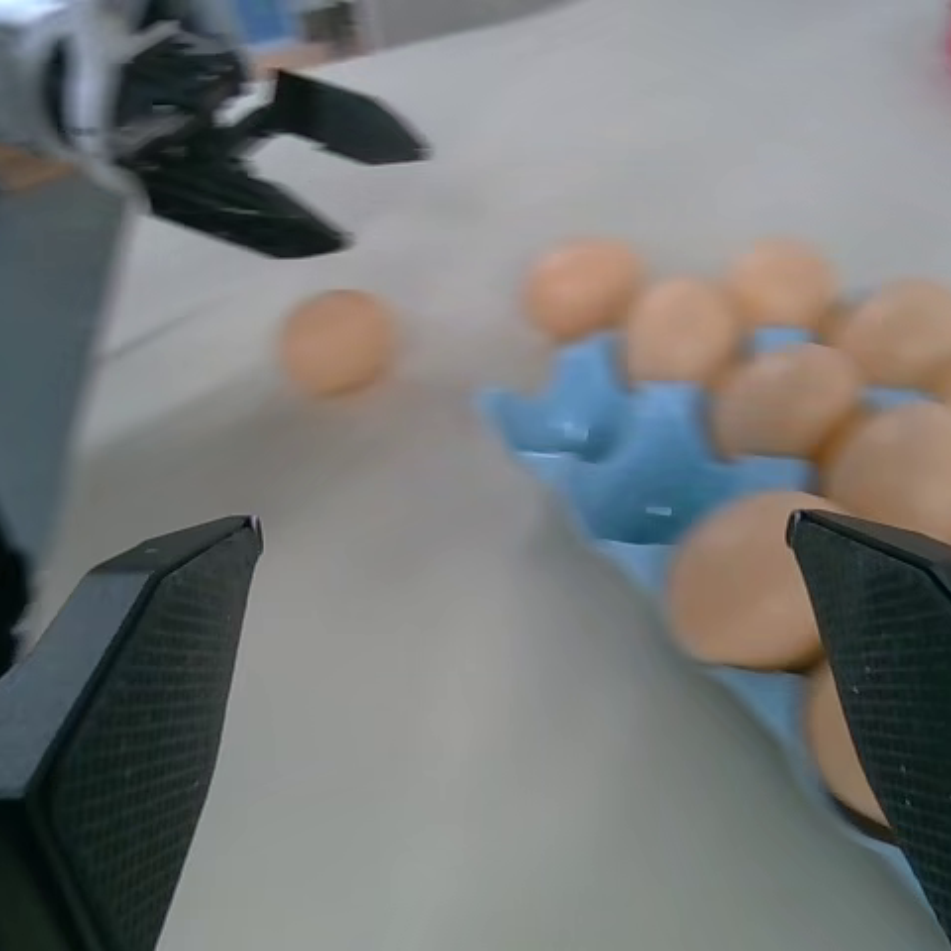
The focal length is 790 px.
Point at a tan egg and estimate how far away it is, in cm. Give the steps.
Location: (741, 613)
Edge pixels: (738, 666), (760, 495)
Size in pixels = √((760 - 738)² + (666 - 495)²) = 172 px
Real size ≈ 4.2 cm
Depth = focal length · real size / size in pixels = 790 · 4.2 / 172 = 19.3 cm
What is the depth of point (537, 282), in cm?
32.5
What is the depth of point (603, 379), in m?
0.27
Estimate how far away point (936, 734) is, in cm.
7.1
